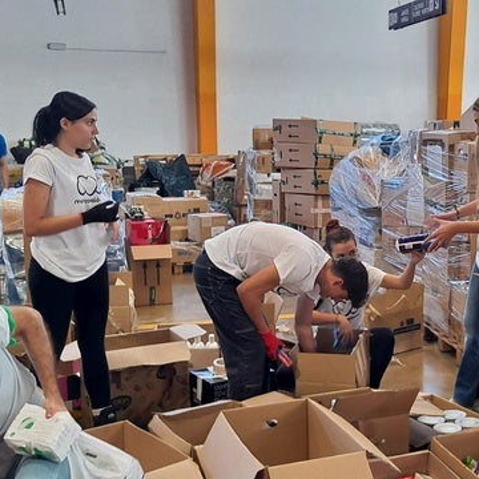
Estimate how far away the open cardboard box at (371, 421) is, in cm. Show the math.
Opposite edges: (308, 396), (416, 396)
Actual span ≈ 36.7 cm
Apparent span = 416 - 308 = 108 px
Focal length ≈ 680 px
Distance = focal length * actual span / apparent span = 680 * 36.7 / 108 = 231.1 cm
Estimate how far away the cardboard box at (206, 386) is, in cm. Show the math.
Opposite edges: (189, 386), (227, 386)
Actual span ≈ 16.1 cm
Apparent span = 227 - 189 = 38 px
Distance = focal length * actual span / apparent span = 680 * 16.1 / 38 = 288.1 cm
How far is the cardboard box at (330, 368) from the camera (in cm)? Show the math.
Opposite edges: (294, 364), (369, 364)
Actual span ≈ 27.6 cm
Apparent span = 369 - 294 = 75 px
Distance = focal length * actual span / apparent span = 680 * 27.6 / 75 = 250.2 cm
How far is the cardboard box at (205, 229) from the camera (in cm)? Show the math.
Opposite edges: (187, 227), (228, 227)
Actual span ≈ 37.1 cm
Apparent span = 228 - 187 = 41 px
Distance = focal length * actual span / apparent span = 680 * 37.1 / 41 = 615.3 cm
